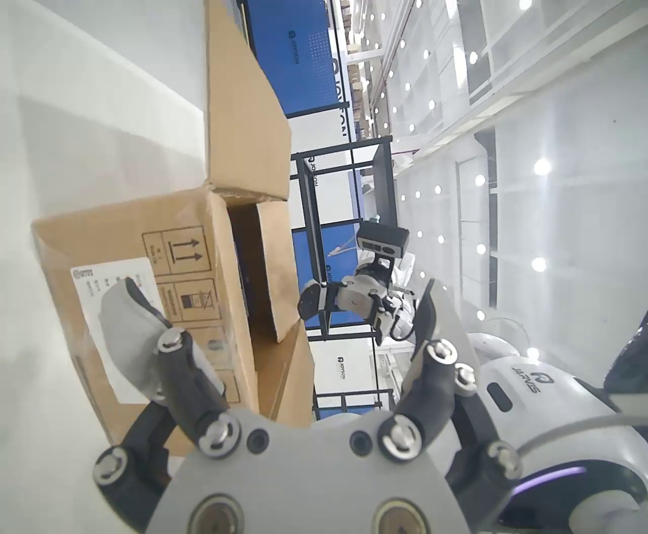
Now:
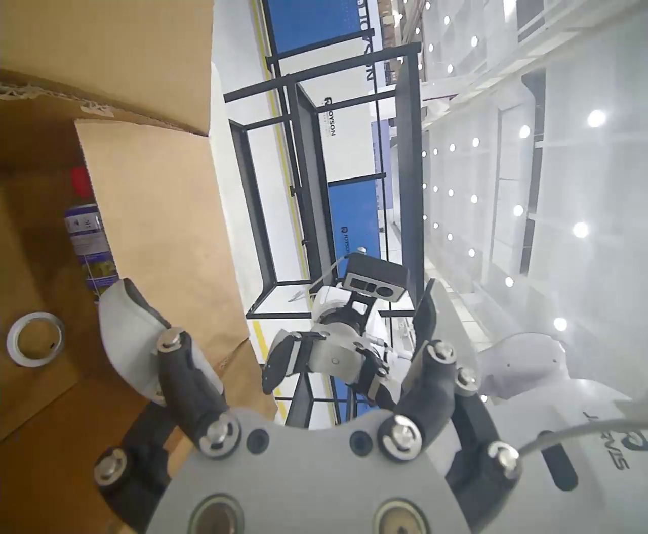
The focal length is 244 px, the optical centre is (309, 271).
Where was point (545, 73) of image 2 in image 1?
[495, 131]
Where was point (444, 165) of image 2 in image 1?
[411, 210]
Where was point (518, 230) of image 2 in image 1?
[483, 267]
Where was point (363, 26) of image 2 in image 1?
[340, 100]
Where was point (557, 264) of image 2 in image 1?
[521, 294]
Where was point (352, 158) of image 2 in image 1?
[333, 204]
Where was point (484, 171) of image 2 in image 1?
[448, 214]
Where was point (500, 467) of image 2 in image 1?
on the gripper
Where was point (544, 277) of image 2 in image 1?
[511, 307]
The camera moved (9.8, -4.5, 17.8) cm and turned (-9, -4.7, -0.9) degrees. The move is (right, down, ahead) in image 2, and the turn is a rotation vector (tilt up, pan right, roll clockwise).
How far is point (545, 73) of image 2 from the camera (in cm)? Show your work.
Same point in image 1: (495, 131)
Lens distortion: too large to triangulate
Estimated depth ≈ 323.6 cm
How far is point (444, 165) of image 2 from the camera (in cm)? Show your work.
Same point in image 1: (411, 210)
Lens distortion: small
With the camera's turn undone = (411, 210) rotated by (9, 4.7, 0.9) degrees = (443, 166)
Disparity in x = 443 - 444 = -1 px, too small to triangulate
Estimated depth ≈ 556.9 cm
